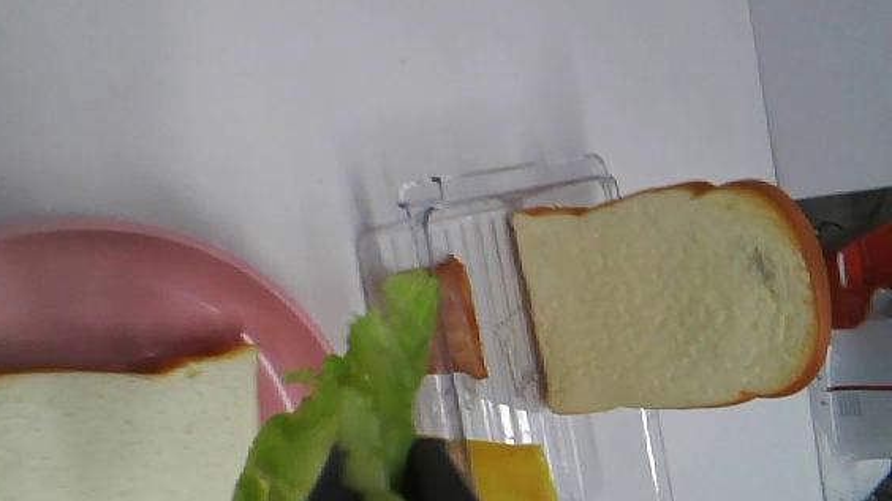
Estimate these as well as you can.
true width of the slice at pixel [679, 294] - 13.2cm.
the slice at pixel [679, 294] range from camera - 34.7cm.
